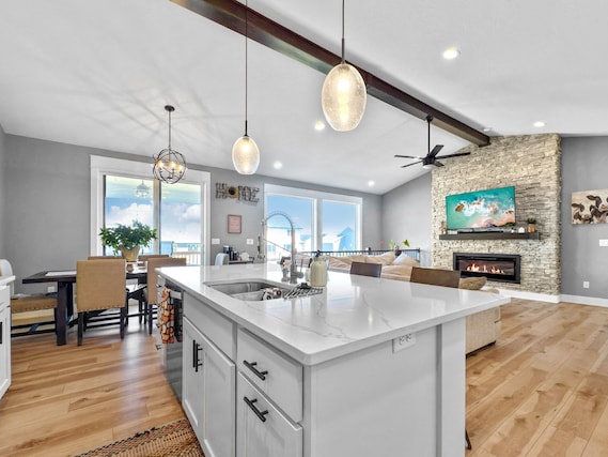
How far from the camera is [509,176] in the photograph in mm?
5814

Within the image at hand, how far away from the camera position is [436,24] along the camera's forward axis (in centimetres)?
260

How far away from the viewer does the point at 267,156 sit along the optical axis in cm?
606

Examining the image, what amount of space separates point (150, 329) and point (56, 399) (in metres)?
1.45

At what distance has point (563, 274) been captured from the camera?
5.31 m

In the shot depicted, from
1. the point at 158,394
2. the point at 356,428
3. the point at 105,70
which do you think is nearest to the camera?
the point at 356,428

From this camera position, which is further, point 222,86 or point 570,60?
point 222,86

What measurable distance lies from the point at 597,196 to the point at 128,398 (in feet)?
23.2

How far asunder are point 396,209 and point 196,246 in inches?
228

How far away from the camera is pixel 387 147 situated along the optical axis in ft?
20.2

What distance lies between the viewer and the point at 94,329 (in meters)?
3.90

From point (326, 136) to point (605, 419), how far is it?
4.89m

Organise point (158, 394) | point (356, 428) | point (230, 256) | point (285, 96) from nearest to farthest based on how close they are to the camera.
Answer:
point (356, 428) → point (158, 394) → point (285, 96) → point (230, 256)

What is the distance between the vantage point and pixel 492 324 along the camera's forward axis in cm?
298

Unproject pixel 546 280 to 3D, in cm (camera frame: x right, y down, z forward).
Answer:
(444, 96, 524)

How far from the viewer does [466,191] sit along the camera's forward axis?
21.4 ft

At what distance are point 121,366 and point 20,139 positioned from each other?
4.00 m

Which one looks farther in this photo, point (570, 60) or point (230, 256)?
point (230, 256)

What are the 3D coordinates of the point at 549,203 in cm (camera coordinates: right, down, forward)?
(452, -45, 525)

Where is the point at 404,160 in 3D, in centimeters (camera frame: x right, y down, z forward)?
(239, -162, 691)

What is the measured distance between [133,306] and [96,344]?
6.67ft

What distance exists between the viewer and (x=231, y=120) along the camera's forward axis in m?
4.65

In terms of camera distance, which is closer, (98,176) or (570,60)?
(570,60)
